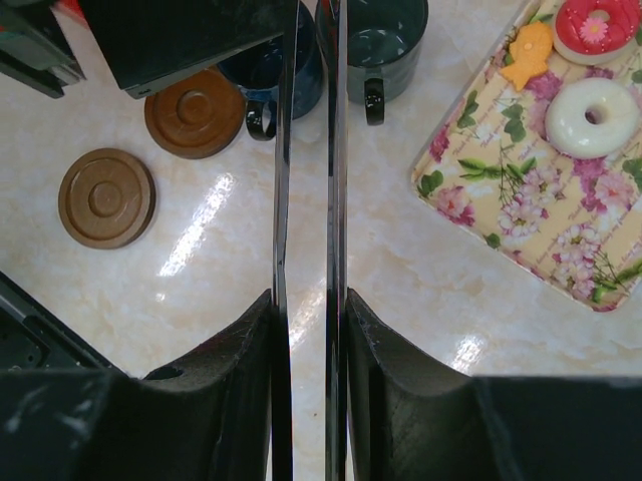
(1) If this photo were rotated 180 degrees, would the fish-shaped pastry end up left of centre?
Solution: Yes.
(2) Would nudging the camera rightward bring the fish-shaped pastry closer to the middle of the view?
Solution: Yes.
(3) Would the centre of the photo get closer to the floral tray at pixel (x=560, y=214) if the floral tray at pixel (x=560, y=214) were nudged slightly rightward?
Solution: No.
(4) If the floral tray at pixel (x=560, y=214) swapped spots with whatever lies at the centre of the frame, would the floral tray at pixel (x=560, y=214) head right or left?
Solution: Left.
